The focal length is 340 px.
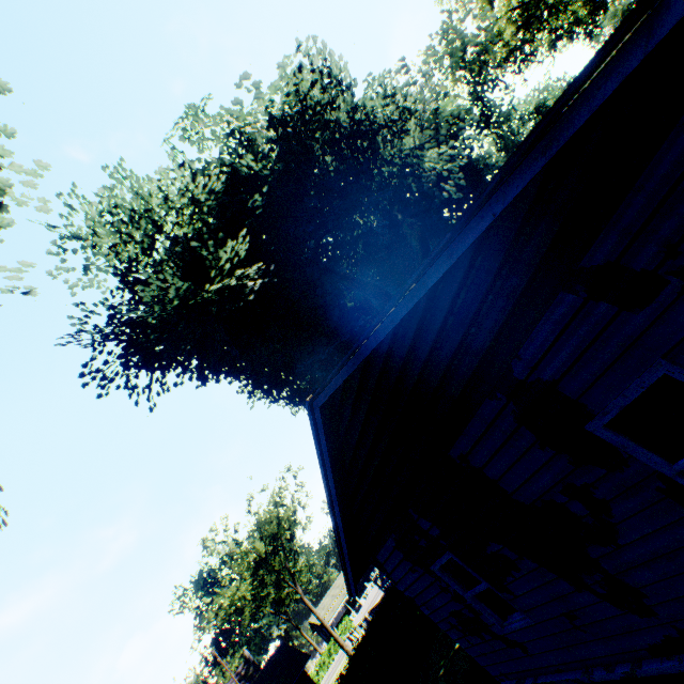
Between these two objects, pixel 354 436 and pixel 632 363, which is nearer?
pixel 632 363

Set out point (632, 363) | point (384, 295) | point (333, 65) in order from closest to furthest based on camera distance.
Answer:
point (632, 363)
point (333, 65)
point (384, 295)

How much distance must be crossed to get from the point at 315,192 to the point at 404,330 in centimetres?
1408

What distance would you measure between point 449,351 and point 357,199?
13720 mm

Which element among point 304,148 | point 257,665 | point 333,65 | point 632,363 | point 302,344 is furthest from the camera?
point 257,665

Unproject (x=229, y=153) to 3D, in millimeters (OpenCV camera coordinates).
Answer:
(-5857, -9799, 17766)

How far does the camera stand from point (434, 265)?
3.21 meters

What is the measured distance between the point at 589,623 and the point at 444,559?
2245 millimetres

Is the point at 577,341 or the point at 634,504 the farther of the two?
the point at 634,504

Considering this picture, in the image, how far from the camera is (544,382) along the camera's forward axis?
3627 millimetres

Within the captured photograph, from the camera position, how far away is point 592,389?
3359mm

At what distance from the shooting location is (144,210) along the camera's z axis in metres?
14.7

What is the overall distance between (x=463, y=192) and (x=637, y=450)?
2361 centimetres

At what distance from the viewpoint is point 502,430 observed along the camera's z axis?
425 cm

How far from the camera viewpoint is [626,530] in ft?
12.6

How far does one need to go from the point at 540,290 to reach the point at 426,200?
76.2 feet

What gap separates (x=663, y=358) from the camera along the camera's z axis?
9.48ft

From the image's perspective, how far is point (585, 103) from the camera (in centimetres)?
209

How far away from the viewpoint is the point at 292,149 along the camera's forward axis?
16.4 meters

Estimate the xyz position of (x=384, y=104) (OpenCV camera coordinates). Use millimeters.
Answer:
(1952, -10995, 15812)

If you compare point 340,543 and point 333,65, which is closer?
point 340,543

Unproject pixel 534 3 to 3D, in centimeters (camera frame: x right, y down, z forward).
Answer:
(1421, -2491, 2519)

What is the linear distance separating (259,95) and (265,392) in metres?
18.9
